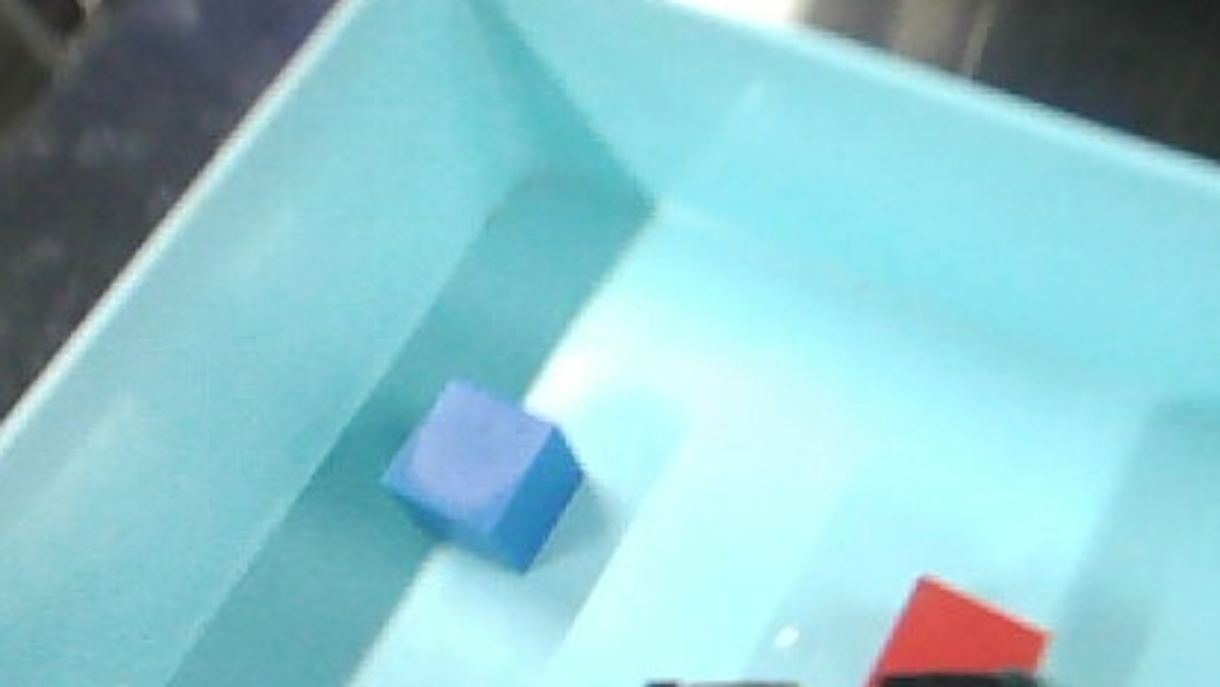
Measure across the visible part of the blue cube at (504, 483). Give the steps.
Actual size ≈ 4.5 cm
Endpoints: (410, 436), (560, 512)
Size in the image = √((560 − 410)² + (512 − 436)²) = 168 px
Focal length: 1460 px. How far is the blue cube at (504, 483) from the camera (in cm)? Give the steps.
Depth = focal length × actual size / size in the image = 1460 × 4.5 / 168 = 39.1 cm
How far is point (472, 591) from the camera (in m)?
0.40
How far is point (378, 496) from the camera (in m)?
0.41
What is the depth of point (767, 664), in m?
0.38
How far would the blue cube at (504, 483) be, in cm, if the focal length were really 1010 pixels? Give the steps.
Depth = focal length × actual size / size in the image = 1010 × 4.5 / 168 = 27.1 cm
